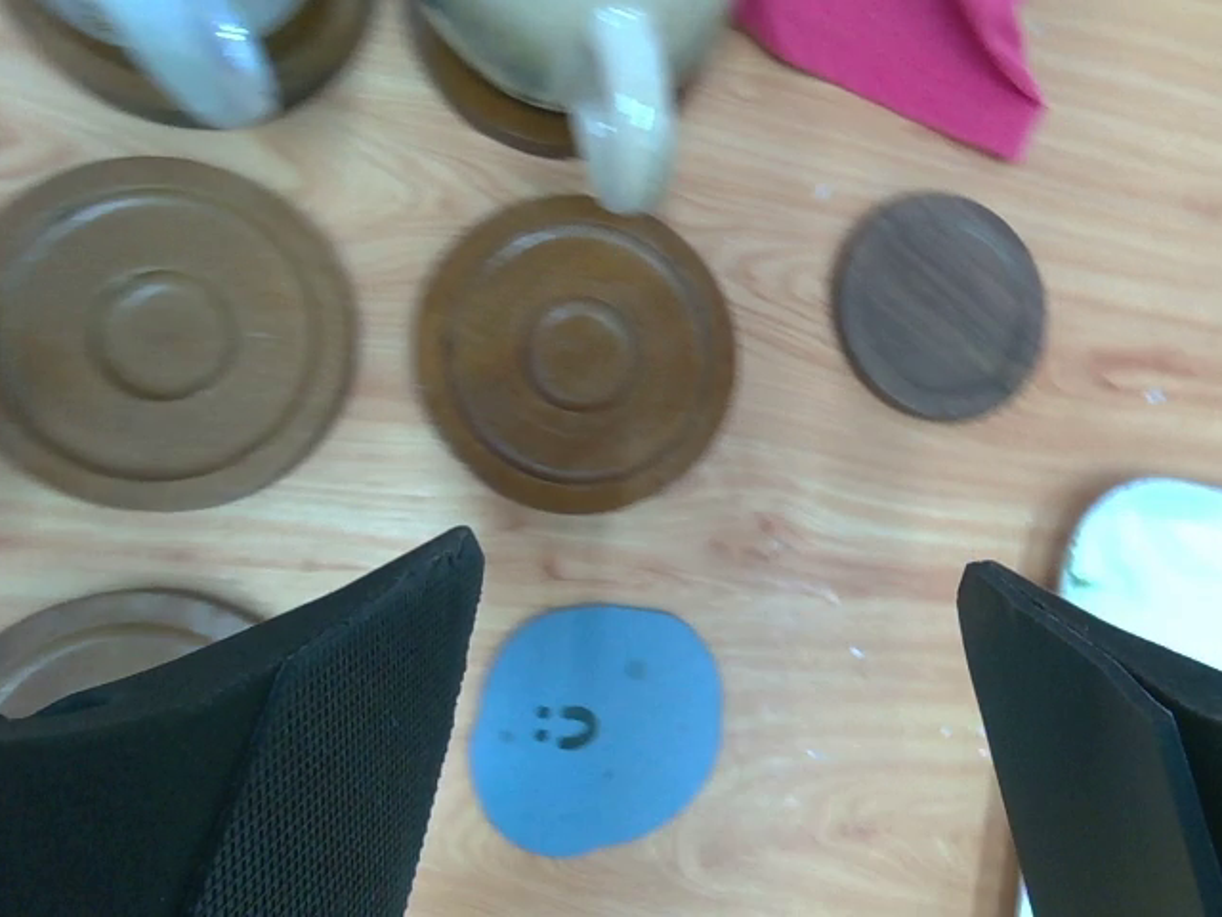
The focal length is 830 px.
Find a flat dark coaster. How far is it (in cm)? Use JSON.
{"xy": [940, 302], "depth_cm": 31.8}
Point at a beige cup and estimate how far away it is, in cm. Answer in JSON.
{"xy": [568, 58], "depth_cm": 22.3}
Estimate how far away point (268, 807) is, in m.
0.08
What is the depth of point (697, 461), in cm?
29.3
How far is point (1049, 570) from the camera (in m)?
0.33
